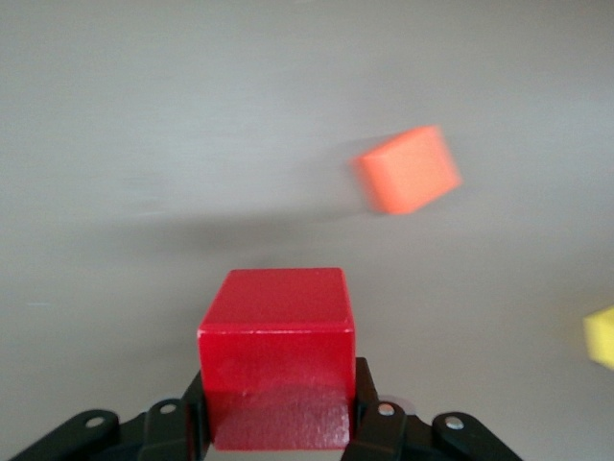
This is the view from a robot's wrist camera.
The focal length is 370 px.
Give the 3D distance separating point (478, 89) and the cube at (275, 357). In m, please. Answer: 0.305 m
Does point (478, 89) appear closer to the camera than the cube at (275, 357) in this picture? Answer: no
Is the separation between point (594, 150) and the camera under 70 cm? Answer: yes
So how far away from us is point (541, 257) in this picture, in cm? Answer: 35.5 cm
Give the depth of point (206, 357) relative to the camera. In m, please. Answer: 0.120 m
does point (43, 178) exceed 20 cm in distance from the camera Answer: yes
